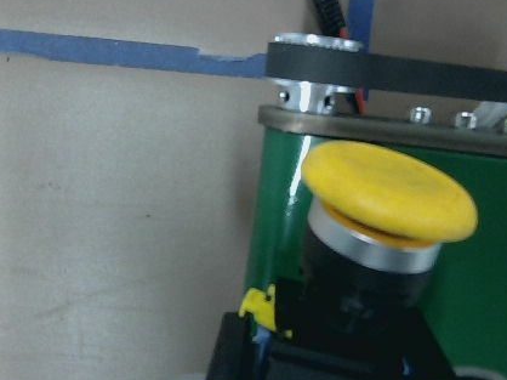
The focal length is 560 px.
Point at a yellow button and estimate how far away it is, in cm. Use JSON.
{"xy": [383, 188], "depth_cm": 13.2}
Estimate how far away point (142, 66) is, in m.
0.221
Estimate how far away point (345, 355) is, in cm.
12.9
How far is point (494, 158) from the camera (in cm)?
15.9
